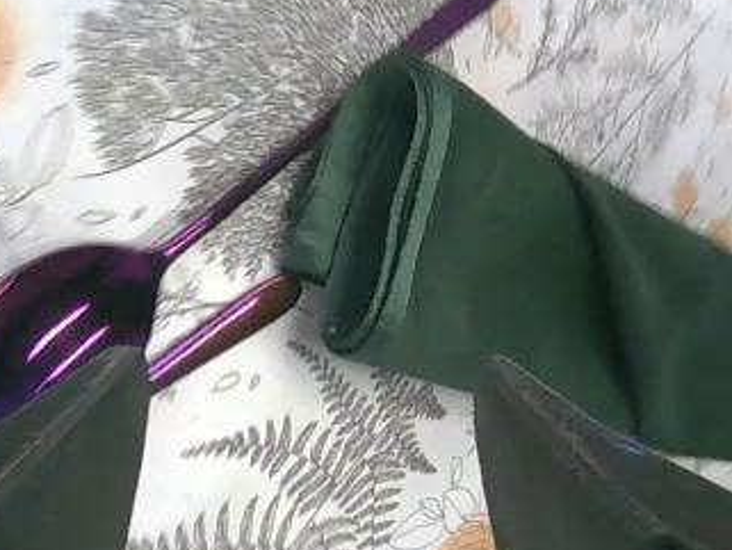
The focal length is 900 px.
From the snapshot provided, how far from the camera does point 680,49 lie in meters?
0.377

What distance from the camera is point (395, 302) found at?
0.771 ft

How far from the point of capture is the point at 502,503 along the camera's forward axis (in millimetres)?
129

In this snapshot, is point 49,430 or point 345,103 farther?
point 345,103

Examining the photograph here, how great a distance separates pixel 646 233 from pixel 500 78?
0.263ft

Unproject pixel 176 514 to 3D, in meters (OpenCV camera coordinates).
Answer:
(-0.051, 0.064, 0.239)

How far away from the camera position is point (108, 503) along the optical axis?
0.412ft

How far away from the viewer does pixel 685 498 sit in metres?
0.088

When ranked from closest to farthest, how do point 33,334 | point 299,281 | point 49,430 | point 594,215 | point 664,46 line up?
point 49,430
point 33,334
point 299,281
point 594,215
point 664,46

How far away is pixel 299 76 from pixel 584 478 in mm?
182

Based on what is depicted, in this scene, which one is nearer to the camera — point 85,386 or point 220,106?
point 85,386

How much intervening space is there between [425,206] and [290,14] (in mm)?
67

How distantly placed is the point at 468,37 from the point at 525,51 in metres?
0.029

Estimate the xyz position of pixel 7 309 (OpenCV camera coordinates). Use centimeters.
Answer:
(-8.1, 0.8, 19.7)

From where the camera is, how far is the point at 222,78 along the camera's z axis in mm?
236

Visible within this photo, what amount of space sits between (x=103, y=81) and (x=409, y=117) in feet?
0.264

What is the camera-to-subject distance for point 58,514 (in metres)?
0.101

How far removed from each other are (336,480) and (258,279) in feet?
0.228

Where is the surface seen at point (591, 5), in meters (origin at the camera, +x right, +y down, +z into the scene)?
(0.083, -0.100, 0.335)

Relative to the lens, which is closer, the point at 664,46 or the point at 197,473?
the point at 197,473

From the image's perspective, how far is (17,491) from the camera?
87mm

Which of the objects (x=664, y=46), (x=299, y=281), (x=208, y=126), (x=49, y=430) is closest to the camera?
(x=49, y=430)

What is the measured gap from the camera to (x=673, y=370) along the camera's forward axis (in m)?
0.350
